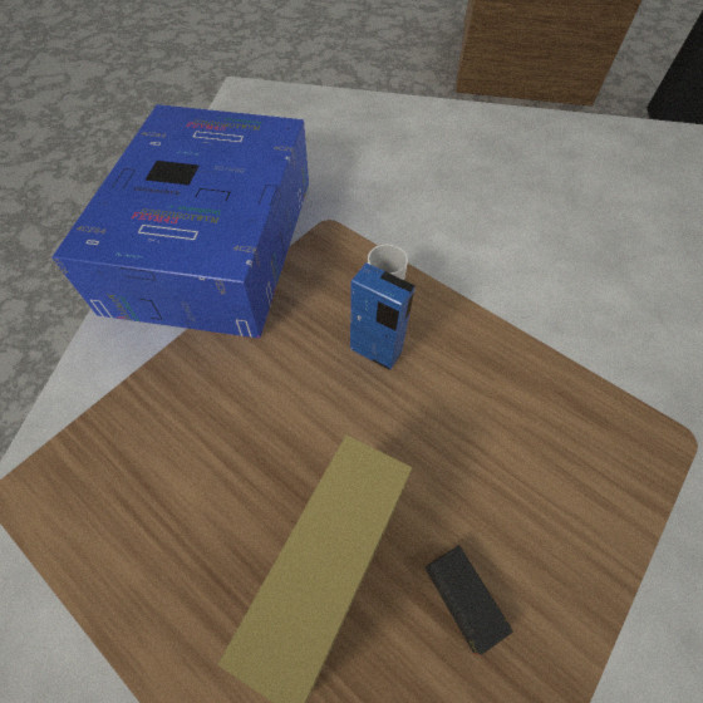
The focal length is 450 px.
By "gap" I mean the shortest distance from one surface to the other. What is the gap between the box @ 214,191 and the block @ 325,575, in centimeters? 13.3 cm
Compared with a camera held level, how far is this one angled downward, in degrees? 58°
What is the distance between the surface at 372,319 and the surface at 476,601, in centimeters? 18.4 cm
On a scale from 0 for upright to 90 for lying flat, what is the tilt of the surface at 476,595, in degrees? 90°
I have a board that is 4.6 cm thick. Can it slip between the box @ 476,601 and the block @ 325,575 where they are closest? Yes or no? no
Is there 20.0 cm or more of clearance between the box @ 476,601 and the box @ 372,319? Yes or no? no
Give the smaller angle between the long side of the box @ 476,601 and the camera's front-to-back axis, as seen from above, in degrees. 30°
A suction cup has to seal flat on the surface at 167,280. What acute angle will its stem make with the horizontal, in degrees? 0°
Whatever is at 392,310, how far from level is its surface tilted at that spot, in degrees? 90°
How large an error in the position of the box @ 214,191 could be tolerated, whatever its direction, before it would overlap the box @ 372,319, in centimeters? 7.4 cm
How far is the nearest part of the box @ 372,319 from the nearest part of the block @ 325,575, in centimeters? 9.0 cm
